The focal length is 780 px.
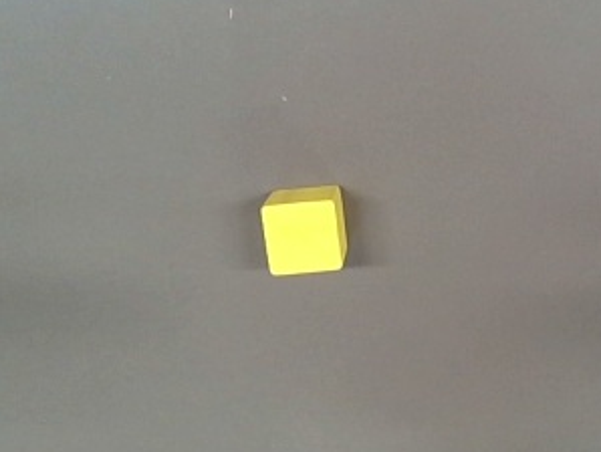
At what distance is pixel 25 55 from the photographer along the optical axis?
57.3 cm

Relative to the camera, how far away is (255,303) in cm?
60.3

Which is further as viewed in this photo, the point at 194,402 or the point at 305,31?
the point at 194,402

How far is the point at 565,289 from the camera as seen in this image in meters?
0.567

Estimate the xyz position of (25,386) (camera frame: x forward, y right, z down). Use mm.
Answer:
(649, -210, 124)

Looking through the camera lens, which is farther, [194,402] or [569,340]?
[194,402]

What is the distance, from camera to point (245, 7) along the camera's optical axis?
0.542m

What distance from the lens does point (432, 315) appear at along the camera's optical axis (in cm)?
58.7

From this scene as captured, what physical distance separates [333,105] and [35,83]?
0.210 metres

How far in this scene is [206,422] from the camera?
63.8 cm

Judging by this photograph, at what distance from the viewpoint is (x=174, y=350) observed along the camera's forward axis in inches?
24.54

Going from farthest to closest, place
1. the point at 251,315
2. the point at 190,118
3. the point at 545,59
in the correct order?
the point at 251,315 > the point at 190,118 > the point at 545,59

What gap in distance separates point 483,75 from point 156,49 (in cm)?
22.8

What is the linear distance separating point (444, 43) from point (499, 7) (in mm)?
45

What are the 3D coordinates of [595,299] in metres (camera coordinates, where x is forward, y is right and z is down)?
(0.566, 0.223, 0.056)

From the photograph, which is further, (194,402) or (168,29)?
(194,402)

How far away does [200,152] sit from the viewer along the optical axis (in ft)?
1.889

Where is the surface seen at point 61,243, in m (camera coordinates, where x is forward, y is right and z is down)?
(0.610, -0.173, 0.012)

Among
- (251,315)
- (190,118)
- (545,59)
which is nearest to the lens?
(545,59)

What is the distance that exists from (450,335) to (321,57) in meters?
0.229

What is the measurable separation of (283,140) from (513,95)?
6.55 inches

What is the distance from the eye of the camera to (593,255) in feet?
1.825

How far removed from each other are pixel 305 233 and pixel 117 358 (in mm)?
201
